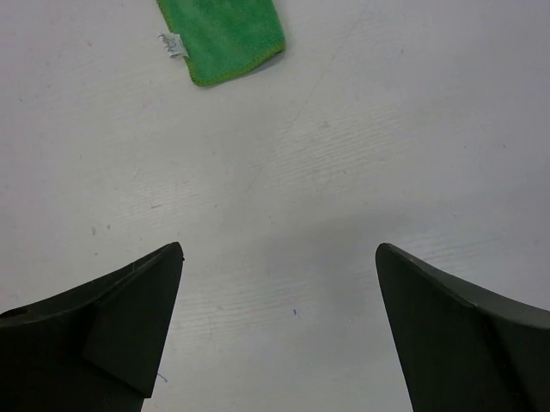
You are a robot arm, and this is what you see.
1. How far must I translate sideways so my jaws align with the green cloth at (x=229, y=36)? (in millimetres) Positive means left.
38
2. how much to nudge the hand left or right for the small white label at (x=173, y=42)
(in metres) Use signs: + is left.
0.085
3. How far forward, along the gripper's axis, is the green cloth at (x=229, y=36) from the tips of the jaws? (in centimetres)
18.2
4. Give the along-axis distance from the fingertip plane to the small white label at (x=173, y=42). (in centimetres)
19.2
